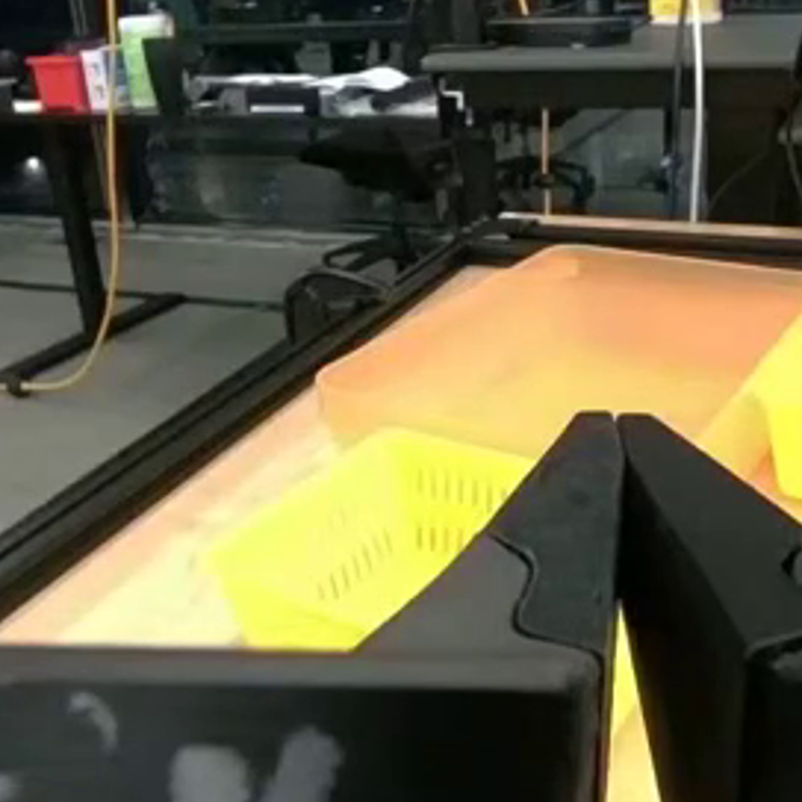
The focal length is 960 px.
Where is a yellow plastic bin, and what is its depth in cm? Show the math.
Pixel: (331, 558)
Opposite edges: (238, 625), (492, 452)
Apparent size = sqrt((492 - 238)**2 + (625 - 452)**2) = 307 px
Physical size ~ 11.4 cm
Distance = focal length * physical size / apparent size = 960 * 11.4 / 307 = 35.6 cm
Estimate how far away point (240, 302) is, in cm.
335.3
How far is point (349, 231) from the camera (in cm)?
377.2
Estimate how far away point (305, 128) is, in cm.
223.4
